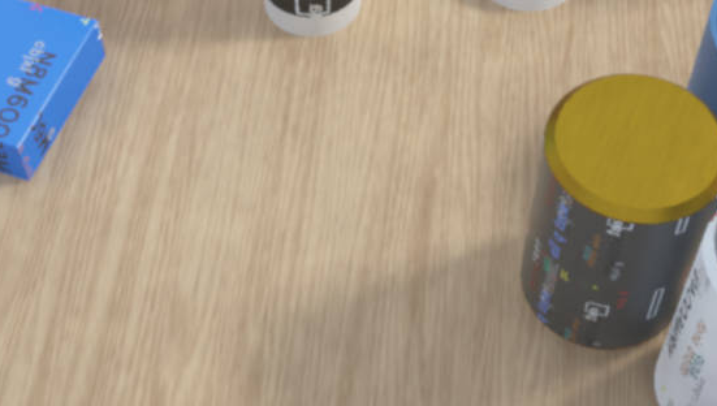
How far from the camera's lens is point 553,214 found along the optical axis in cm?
54.9

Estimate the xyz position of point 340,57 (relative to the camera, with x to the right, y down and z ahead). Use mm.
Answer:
(-9, -75, 706)

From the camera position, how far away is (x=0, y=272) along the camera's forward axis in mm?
635

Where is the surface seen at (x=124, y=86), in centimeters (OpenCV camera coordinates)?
(-11.9, -5.9, 69.6)

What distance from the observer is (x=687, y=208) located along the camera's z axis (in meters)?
0.522

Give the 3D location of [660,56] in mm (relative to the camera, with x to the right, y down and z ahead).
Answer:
(156, -76, 705)

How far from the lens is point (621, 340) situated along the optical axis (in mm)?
598

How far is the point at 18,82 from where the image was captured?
2.174 ft

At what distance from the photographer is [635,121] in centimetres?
54.3

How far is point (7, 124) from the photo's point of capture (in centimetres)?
64.8

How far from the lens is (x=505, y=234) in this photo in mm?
644

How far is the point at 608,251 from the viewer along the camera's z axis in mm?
541
